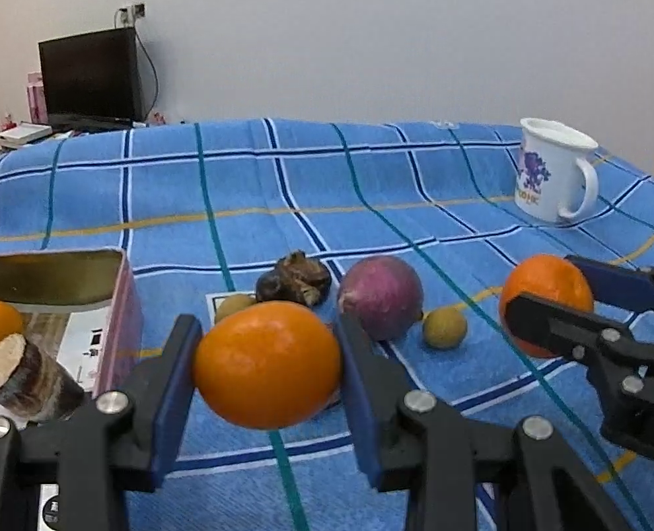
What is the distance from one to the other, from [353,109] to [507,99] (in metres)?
0.558

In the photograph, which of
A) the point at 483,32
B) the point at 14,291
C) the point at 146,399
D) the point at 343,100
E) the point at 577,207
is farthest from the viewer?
the point at 343,100

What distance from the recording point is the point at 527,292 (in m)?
0.146

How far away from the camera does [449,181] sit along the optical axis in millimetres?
450

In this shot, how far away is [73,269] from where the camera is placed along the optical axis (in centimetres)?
21.7

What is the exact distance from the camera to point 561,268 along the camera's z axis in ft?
0.507

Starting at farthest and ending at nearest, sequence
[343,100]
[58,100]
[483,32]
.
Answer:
[58,100], [343,100], [483,32]

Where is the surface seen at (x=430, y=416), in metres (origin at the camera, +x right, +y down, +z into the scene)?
(0.022, 0.032, 0.079)

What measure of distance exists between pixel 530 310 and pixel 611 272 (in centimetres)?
6.0

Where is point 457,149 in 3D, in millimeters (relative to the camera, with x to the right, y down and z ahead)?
(163, -137, 463)

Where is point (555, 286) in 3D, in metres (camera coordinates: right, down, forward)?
(0.095, 0.011, 0.149)

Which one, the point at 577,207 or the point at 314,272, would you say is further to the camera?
the point at 577,207

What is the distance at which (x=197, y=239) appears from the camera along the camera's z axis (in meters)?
0.322

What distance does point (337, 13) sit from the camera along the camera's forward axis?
1210 millimetres

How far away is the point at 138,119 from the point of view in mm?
1557

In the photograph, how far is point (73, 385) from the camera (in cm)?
17.1

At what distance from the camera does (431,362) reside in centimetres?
22.8

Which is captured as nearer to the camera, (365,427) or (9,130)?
(365,427)

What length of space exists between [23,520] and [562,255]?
39.0cm

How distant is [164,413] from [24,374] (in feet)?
0.392

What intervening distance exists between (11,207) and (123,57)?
150.3 centimetres

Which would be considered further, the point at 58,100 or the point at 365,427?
the point at 58,100

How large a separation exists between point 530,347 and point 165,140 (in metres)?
0.378
